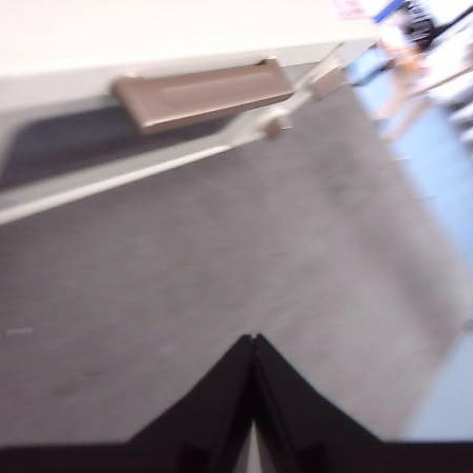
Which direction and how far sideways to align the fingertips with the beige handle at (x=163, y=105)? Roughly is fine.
Left by 0.05 metres.
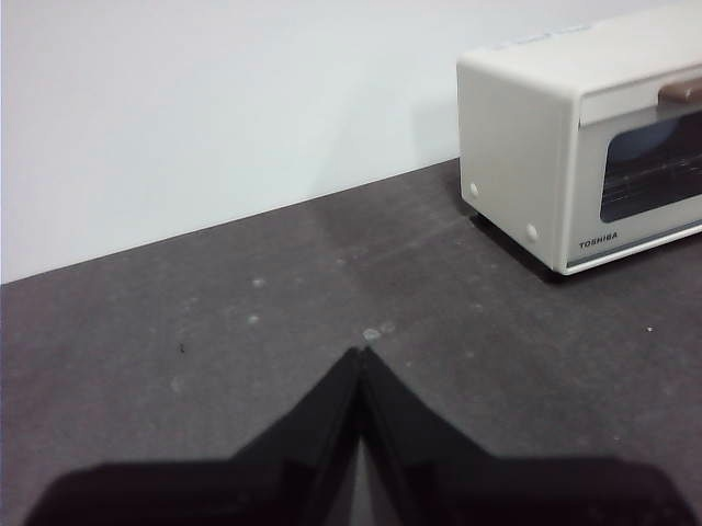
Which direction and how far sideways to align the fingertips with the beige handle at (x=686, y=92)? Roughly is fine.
Right by 0.25 metres.
